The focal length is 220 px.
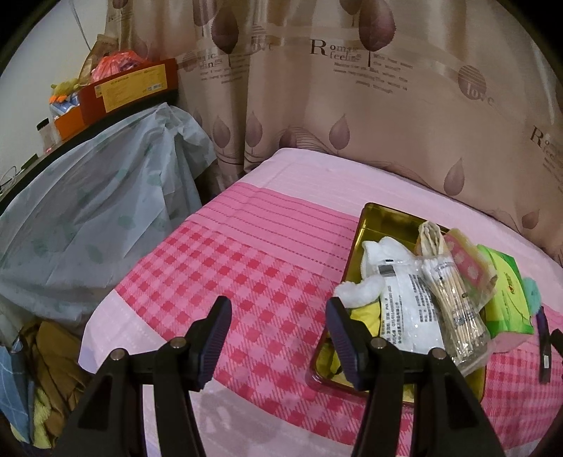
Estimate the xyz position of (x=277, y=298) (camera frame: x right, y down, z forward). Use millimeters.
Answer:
(0, 63, 231)

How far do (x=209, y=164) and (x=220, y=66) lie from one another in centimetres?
44.5

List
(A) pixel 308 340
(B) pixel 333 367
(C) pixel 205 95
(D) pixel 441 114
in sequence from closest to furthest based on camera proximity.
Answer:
(B) pixel 333 367, (A) pixel 308 340, (D) pixel 441 114, (C) pixel 205 95

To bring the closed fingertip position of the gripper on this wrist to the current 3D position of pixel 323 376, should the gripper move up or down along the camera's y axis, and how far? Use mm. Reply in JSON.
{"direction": "down", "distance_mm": 61}

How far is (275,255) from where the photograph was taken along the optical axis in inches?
10.90

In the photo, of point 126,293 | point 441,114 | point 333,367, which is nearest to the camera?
point 333,367

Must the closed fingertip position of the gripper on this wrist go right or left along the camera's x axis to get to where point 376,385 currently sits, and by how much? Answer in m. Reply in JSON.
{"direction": "right", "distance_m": 0.032}

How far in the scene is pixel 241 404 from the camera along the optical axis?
0.150 m

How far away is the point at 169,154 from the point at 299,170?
17.32 inches

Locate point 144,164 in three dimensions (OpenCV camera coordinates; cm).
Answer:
(-42.2, -24.4, 55.7)

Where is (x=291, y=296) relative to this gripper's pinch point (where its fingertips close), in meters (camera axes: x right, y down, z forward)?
(0.015, 0.026, 0.103)

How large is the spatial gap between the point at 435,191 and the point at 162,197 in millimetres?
756

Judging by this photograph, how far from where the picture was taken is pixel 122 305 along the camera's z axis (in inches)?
8.46

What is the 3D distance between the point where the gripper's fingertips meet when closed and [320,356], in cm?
6.2

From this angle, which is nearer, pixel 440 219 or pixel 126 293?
pixel 126 293

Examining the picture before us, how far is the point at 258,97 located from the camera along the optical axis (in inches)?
15.85

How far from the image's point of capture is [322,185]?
1.300ft

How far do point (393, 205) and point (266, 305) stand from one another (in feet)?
0.950

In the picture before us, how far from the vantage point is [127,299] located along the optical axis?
222mm

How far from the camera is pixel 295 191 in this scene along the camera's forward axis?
382 millimetres

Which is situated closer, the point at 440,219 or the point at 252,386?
the point at 252,386

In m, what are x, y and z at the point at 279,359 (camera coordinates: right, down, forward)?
(0.002, 0.111, 0.183)

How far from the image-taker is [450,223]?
318 millimetres

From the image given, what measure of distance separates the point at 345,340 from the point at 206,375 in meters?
0.059

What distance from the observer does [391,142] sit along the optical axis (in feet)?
1.247

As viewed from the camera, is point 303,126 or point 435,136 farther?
point 303,126

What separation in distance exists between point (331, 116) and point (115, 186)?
63.4 centimetres
